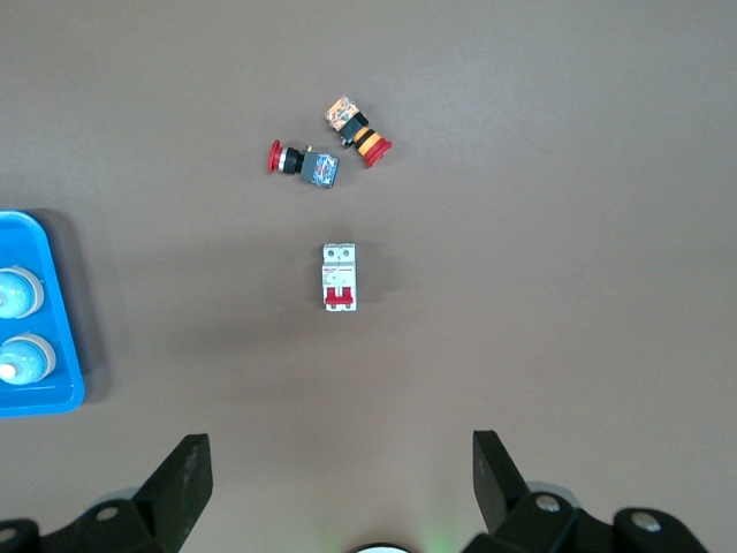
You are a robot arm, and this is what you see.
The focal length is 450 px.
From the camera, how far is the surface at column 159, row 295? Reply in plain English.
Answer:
The camera is 22.3in from the surface at column 159, row 295.
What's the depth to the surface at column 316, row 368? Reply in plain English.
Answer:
The surface at column 316, row 368 sits about 23.3in away.
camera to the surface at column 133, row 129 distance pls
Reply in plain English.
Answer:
Close to 20.4in.
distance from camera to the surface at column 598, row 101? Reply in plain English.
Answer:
It's about 20.2in away.
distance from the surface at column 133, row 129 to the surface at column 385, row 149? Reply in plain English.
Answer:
About 11.7in apart.
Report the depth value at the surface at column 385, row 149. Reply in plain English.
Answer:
Estimated at 19.5in.
